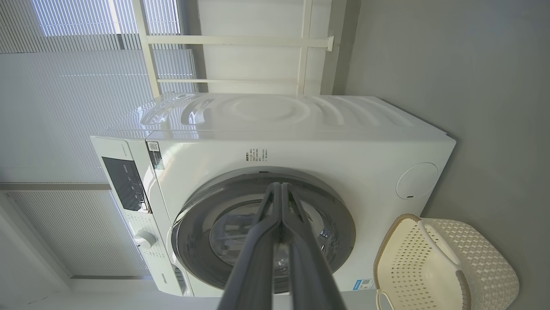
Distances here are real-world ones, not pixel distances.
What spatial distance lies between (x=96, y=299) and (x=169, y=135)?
2353mm

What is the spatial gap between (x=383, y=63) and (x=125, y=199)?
2.838ft

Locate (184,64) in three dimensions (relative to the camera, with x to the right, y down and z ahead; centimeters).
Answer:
(-46.2, -45.6, 105.8)

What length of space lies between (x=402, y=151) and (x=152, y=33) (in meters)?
1.194

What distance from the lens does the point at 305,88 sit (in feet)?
3.704

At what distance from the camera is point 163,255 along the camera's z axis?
0.551 m

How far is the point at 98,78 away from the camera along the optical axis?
1.131 metres

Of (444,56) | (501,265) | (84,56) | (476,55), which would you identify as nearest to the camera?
(501,265)

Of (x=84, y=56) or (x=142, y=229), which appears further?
(x=84, y=56)

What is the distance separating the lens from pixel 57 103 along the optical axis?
1.182 meters

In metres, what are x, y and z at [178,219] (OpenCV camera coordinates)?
(-0.220, 0.149, 0.474)

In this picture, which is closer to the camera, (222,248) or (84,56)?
(222,248)

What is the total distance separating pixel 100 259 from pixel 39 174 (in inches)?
35.49

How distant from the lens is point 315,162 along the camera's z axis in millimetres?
448

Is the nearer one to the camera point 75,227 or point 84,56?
point 84,56

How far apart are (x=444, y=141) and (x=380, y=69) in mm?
400

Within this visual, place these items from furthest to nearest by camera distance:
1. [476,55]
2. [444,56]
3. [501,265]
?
[444,56] → [476,55] → [501,265]

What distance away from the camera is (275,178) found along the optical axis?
16.81 inches

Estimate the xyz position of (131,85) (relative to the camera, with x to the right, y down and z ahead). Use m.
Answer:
(-0.804, -0.382, 1.156)

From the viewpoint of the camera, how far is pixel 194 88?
1112 millimetres

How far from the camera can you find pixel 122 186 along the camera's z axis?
461 mm

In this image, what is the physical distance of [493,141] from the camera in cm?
37.4

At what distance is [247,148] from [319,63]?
32.91 inches
